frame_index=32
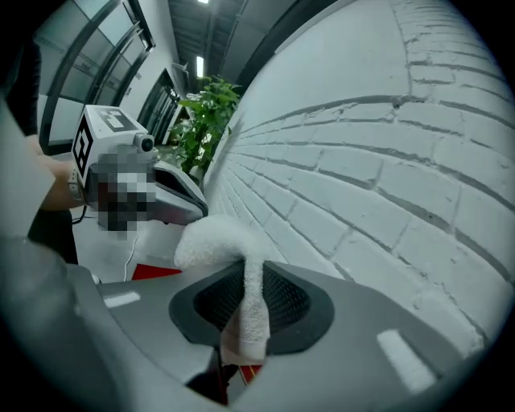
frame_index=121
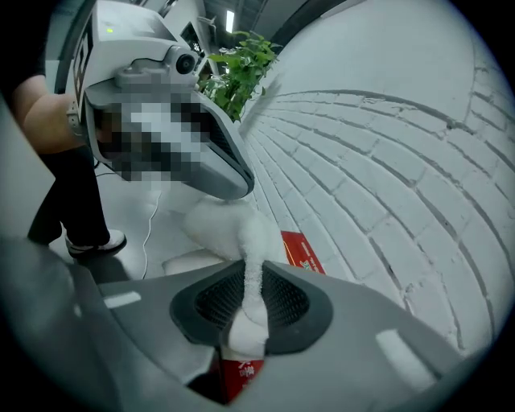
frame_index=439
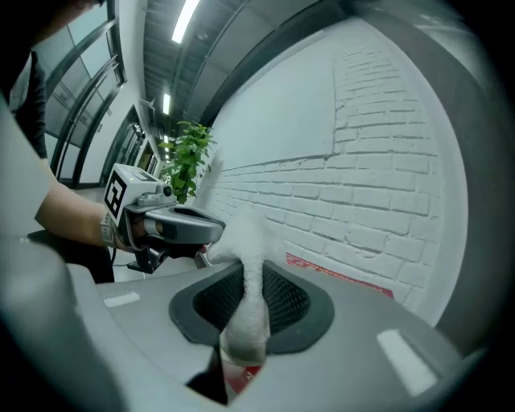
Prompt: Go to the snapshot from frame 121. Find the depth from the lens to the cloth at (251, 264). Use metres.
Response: 0.099

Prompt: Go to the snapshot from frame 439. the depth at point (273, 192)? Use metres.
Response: 0.621

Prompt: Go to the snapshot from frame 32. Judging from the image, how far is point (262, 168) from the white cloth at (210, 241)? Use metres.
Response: 0.377

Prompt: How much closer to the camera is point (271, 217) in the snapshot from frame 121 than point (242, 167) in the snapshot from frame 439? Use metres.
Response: 0.501

